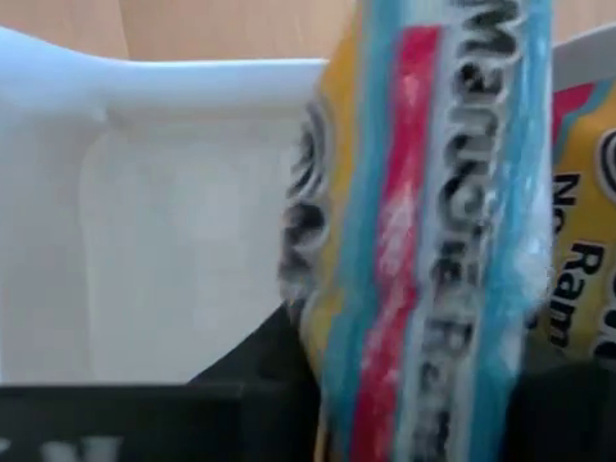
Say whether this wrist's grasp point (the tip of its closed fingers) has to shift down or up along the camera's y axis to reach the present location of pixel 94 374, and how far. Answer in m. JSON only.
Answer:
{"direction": "down", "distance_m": 0.034}

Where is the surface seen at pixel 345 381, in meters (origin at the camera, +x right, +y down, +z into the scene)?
(0.006, 0.022, 0.060)

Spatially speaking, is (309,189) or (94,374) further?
(94,374)

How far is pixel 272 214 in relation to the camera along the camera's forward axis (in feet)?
0.516

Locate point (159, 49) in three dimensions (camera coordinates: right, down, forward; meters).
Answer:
(-0.055, -0.068, 0.157)

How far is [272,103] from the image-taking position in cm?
15.6

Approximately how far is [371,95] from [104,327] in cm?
13.7

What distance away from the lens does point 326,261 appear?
6.5 centimetres

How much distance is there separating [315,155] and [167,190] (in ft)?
0.336

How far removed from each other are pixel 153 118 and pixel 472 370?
14.1 centimetres

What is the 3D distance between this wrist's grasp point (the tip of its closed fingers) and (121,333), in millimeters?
98

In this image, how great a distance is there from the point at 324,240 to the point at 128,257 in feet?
0.373

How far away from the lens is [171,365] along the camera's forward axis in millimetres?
157

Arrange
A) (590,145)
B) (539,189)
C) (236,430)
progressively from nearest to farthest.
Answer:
(236,430), (539,189), (590,145)

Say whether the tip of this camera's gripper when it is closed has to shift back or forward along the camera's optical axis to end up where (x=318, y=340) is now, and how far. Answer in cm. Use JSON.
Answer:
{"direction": "back", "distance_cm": 4.5}

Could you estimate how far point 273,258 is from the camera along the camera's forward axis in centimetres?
15.7

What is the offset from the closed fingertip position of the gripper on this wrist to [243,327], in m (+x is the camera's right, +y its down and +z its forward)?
(-0.039, 0.018, 0.050)

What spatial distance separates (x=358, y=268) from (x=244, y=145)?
4.29 inches

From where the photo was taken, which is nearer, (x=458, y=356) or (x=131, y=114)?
(x=458, y=356)

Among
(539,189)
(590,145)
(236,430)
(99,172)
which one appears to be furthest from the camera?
(99,172)

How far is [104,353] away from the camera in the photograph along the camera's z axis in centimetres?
15.5

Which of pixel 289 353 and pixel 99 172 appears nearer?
pixel 289 353

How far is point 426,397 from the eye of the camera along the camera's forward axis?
5.7 cm

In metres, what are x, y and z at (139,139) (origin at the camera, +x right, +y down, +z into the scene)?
(-0.062, -0.034, 0.155)

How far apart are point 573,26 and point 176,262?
187 millimetres

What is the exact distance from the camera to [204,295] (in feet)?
0.518

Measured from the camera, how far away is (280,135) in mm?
158
